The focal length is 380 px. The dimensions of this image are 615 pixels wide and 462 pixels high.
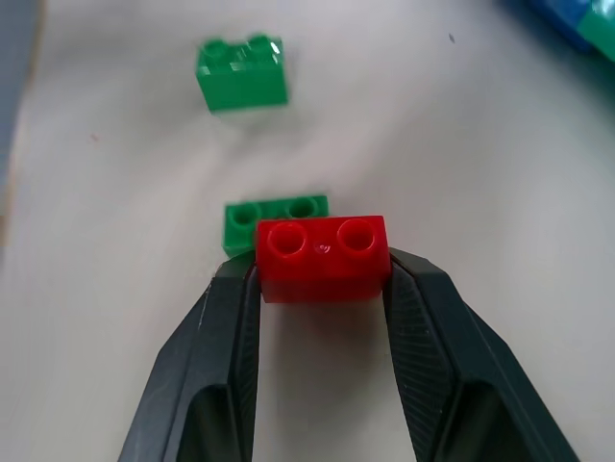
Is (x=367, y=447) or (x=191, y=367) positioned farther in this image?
(x=367, y=447)

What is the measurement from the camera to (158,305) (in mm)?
114

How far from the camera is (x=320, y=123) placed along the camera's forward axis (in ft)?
0.476

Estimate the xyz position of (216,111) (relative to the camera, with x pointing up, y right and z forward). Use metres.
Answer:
(0.048, -0.034, 0.152)

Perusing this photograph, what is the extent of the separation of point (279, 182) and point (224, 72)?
4.5cm

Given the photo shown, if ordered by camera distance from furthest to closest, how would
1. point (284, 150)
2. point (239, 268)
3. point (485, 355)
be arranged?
point (284, 150) → point (239, 268) → point (485, 355)

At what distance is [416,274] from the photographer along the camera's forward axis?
2.99 inches

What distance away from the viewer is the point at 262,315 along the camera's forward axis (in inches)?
4.19

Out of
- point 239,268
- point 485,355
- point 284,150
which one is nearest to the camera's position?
point 485,355

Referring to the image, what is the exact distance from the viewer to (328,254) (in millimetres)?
87

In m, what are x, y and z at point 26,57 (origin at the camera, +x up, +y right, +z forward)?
(0.081, -0.129, 0.176)

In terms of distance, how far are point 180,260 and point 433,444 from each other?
0.088m

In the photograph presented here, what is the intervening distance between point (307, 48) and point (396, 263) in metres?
0.121

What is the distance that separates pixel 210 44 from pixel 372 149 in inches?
2.86

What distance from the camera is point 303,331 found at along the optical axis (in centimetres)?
10.3

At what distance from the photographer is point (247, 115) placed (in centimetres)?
15.2

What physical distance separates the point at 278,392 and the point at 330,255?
0.124ft

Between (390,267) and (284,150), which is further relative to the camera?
(284,150)

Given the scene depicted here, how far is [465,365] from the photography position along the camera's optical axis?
0.193 feet

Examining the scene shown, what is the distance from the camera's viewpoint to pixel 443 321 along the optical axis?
65 mm

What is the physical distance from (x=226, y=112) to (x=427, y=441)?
0.434ft

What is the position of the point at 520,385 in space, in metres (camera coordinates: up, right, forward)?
(-0.024, 0.034, 0.058)

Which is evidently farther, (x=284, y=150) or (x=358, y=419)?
(x=284, y=150)
